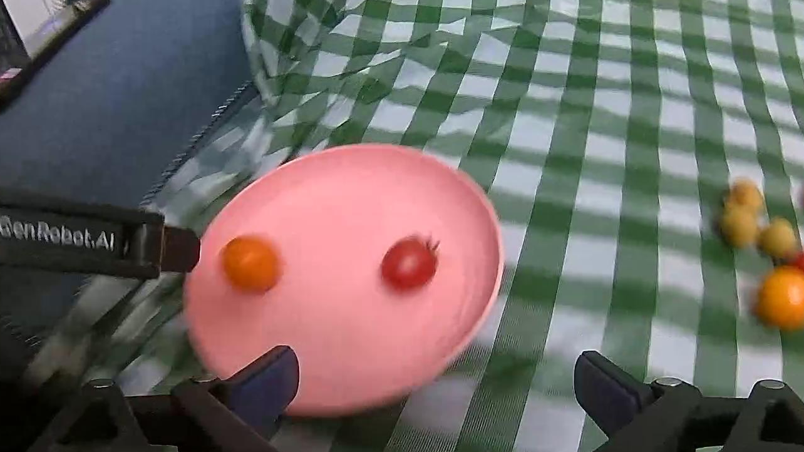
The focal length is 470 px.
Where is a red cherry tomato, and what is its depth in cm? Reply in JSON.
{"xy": [409, 263], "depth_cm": 26.8}
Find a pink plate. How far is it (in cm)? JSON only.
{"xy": [332, 210], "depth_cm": 32.1}
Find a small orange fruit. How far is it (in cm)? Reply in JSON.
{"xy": [784, 303], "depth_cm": 22.4}
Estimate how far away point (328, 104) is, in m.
0.387
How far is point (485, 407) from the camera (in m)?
0.234
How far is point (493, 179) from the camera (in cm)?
34.0
